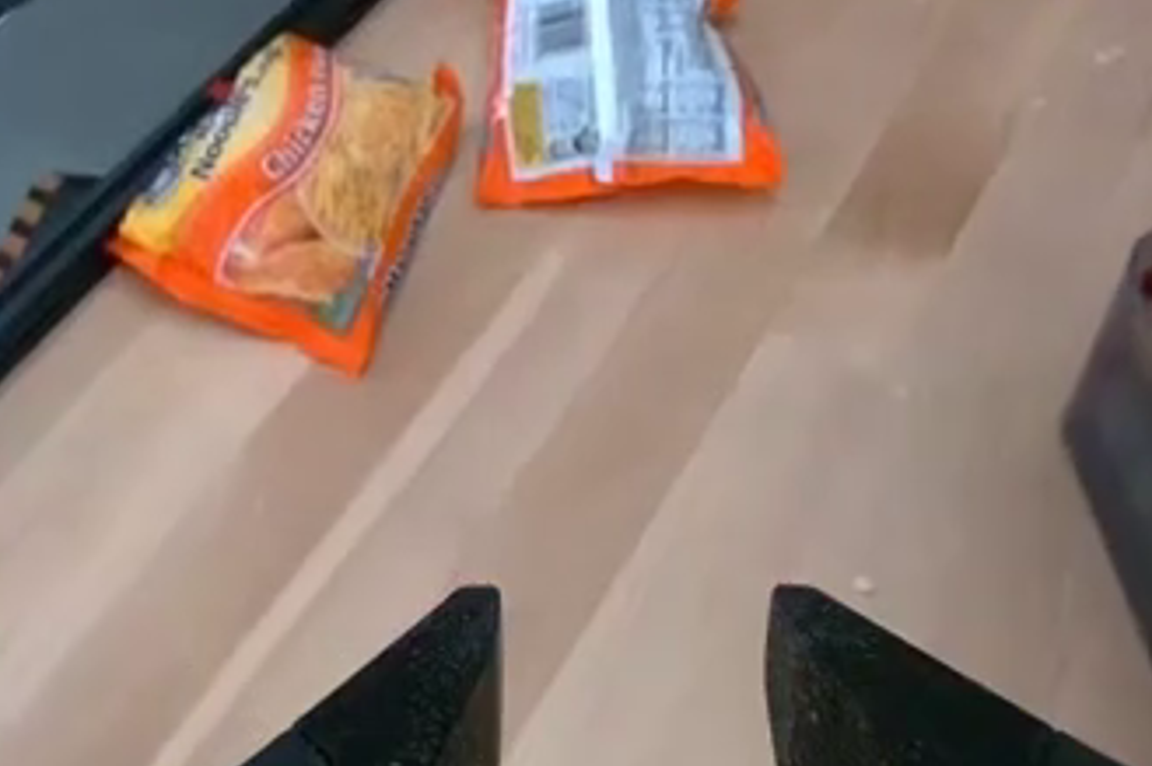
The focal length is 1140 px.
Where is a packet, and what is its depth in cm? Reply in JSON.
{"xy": [271, 229], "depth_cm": 42.5}
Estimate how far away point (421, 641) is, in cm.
9.2
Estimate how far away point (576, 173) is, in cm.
46.3
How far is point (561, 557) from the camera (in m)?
0.386
